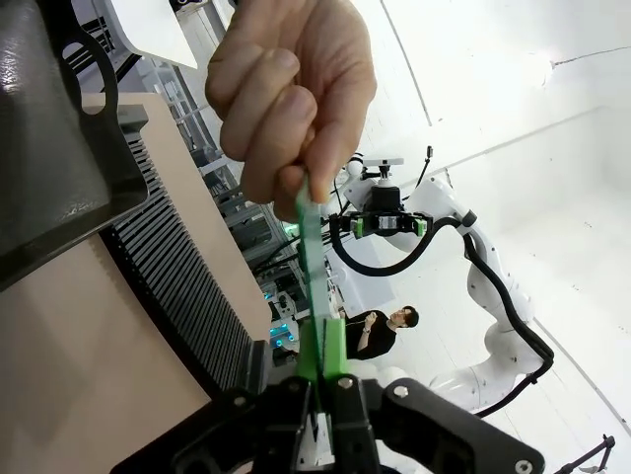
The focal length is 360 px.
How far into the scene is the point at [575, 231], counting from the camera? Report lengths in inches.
152.9 in

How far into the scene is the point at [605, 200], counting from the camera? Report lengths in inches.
158.2 in

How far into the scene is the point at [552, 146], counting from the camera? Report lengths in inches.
158.5 in

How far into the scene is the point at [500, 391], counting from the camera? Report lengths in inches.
28.6 in

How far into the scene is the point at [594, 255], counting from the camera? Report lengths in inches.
135.1 in

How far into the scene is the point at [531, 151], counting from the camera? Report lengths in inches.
159.7 in

